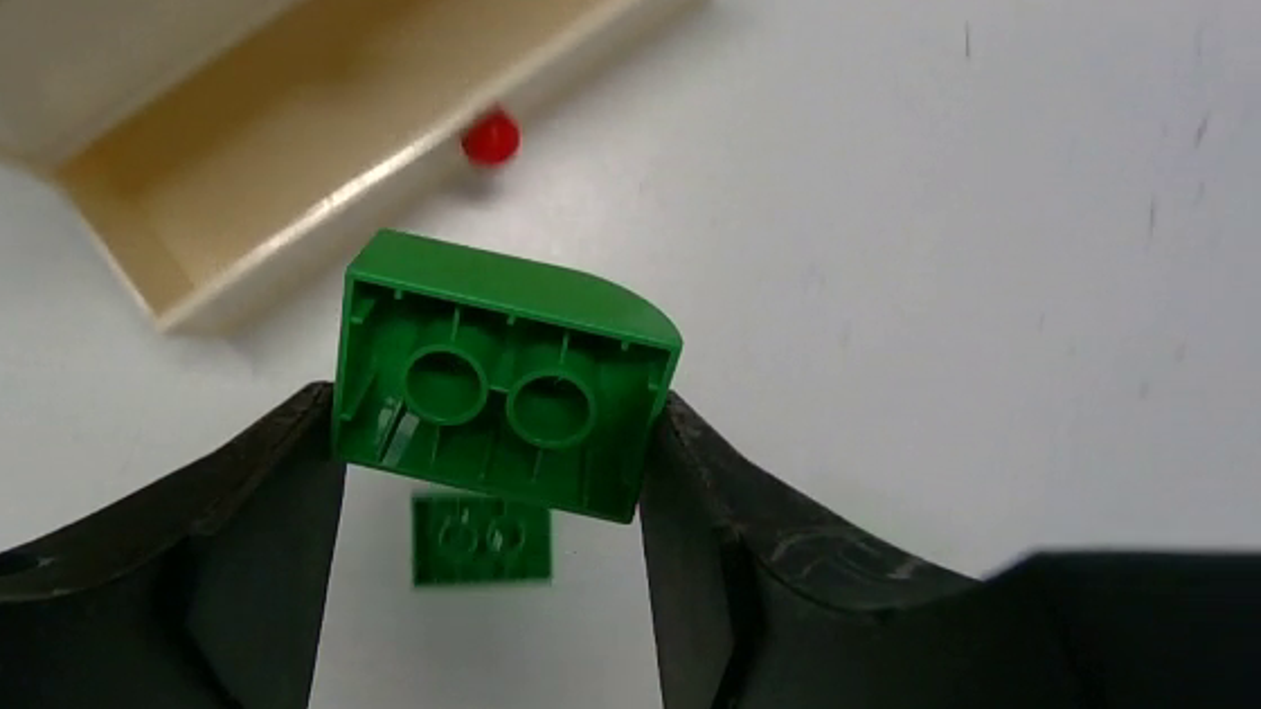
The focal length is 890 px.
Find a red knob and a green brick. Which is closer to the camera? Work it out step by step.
Red knob: pixel (489, 138), depth ≈ 28.2 cm
Green brick: pixel (507, 379), depth ≈ 13.0 cm
Depths: 13.0 < 28.2
Answer: green brick
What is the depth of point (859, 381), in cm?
33.9
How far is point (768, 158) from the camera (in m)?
0.339
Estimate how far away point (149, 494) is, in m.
0.096
